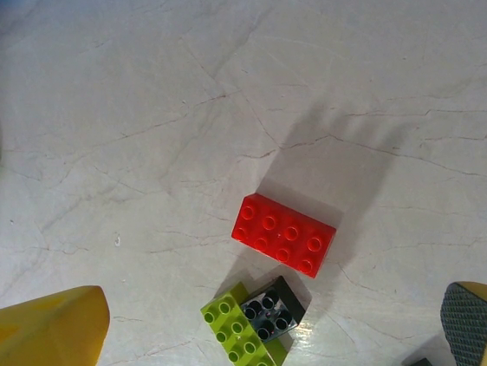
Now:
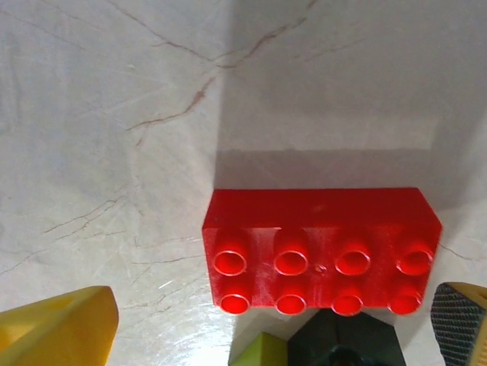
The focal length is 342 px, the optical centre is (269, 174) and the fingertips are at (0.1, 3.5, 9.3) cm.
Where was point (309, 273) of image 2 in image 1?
[273, 234]
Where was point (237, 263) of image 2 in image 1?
[250, 213]
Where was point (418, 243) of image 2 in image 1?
[318, 236]
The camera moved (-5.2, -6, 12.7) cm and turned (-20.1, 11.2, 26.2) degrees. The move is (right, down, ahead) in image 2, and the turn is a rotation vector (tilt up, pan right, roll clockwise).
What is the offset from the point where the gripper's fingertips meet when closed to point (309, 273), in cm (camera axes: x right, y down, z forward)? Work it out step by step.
In image 1: (273, 234)
Lens distortion: small
With the camera's turn undone = (273, 234) rotated by (20.1, -11.2, -26.2) degrees = (206, 124)
Shift in y = 124 - 273 = -149 px
Pixels from centre = 124 - 174 = -50 px
Depth = (focal length · move down - pixels from centre · move ahead) / shift = (342 · (-6) - (-50) · 12.7) / (-149) = (-2052 - (-635)) / (-149) = -1417 / (-149) = 9.5 cm
Right of the camera = (x - centre x) · depth / focal length = (309 - 269) · 9.5 / 342 = 1.1 cm
Down from the camera = (y - centre y) · depth / focal length = (273 - 174) · 9.5 / 342 = 2.8 cm
From the fingertips = (right, down, depth) - fingertips = (1.1, 2.8, 9.5) - (0.1, 3.5, 9.3) = (1.0, -0.7, 0.2) cm
Is that point where the fingertips would close? maybe
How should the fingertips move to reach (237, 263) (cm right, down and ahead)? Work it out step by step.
In image 1: (250, 213)
Lens distortion: small
With the camera's turn undone = (250, 213) rotated by (20.1, -11.2, -26.2) degrees = (174, 115)
Shift in y = 115 - 263 = -148 px
Pixels from centre = 115 - 174 = -59 px
Depth = (focal length · move down - pixels from centre · move ahead) / shift = (342 · (-6) - (-59) · 12.7) / (-148) = (-2052 - (-749.3)) / (-148) = -1302.7 / (-148) = 8.8 cm
Right of the camera = (x - centre x) · depth / focal length = (237 - 269) · 8.8 / 342 = -0.8 cm
Down from the camera = (y - centre y) · depth / focal length = (263 - 174) · 8.8 / 342 = 2.3 cm
From the fingertips = (right, down, depth) - fingertips = (-0.8, 2.3, 8.8) - (0.1, 3.5, 9.3) = (-0.9, -1.2, -0.5) cm
Is that point where the fingertips would close? maybe
